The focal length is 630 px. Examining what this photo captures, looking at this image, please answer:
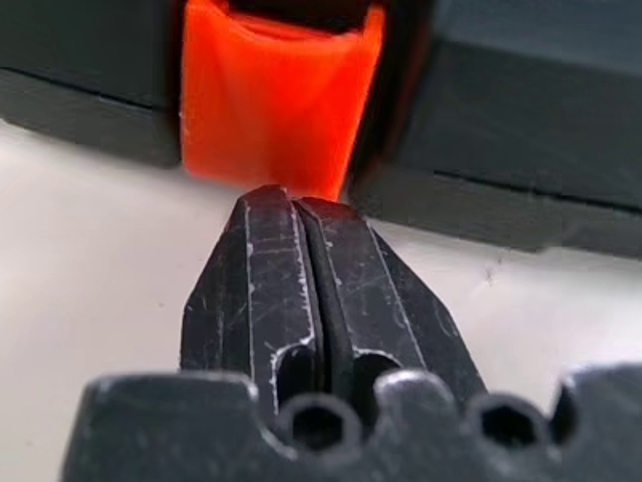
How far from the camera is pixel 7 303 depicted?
0.115 meters

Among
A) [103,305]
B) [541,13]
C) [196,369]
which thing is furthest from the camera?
[103,305]

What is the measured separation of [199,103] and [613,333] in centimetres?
9.2

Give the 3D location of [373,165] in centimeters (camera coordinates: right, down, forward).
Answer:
(0.9, -1.3, 10.6)

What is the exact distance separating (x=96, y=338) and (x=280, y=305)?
0.200ft

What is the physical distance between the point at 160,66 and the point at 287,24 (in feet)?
0.066

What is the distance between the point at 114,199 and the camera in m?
0.126

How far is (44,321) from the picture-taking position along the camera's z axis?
0.114m

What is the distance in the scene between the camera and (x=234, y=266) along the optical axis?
7.4 cm

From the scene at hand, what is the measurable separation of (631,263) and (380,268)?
8.3 cm

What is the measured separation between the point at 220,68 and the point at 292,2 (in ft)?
0.049

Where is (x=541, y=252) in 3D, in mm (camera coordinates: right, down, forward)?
(44, 2, 133)

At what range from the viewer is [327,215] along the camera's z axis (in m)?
0.092

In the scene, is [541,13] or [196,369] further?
[541,13]

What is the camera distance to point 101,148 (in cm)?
12.2

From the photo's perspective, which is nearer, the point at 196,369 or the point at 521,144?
the point at 196,369

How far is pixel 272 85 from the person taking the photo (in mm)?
88

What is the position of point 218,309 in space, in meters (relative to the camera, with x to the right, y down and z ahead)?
(-0.011, 0.007, 0.067)

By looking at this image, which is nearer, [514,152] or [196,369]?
[196,369]

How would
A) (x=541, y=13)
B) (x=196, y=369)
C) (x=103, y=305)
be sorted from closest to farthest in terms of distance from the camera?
(x=196, y=369) → (x=541, y=13) → (x=103, y=305)

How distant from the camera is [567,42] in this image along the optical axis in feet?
0.272

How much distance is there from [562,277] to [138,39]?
95 mm

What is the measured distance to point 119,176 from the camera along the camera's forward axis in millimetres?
128
